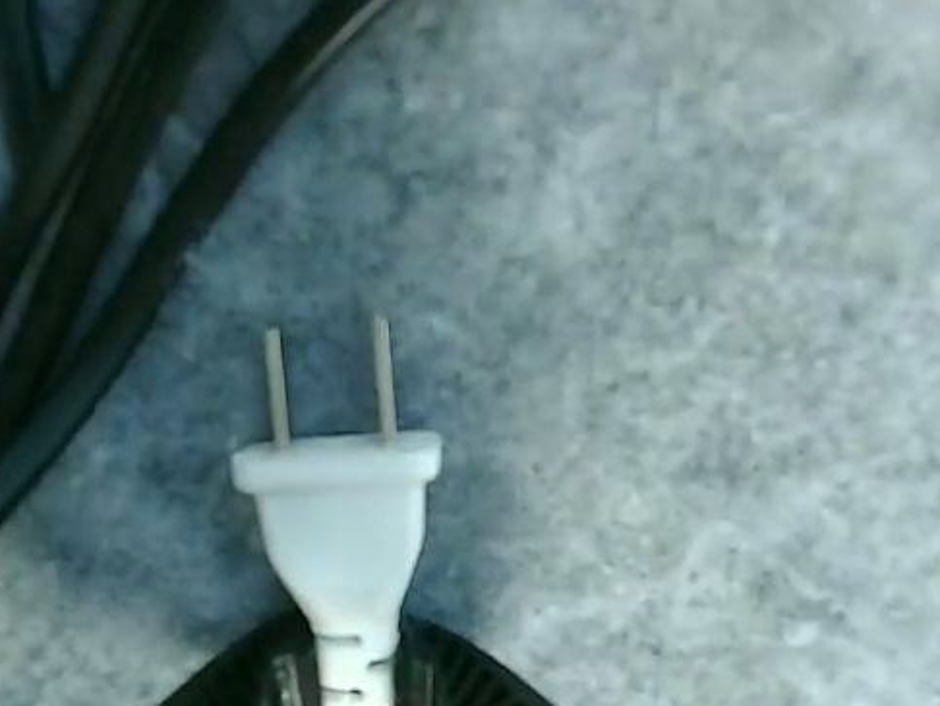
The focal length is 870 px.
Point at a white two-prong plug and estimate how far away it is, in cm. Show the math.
Location: (341, 500)
Edges: (258, 513), (422, 542)
Size in the image = √((422 − 258)² + (542 − 513)²) = 167 px
True size ≈ 2.2 cm
Depth = focal length × true size / size in the image = 870 × 2.2 / 167 = 11.5 cm
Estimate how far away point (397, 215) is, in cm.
10.9
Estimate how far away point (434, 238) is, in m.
0.11
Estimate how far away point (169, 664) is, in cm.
12.9
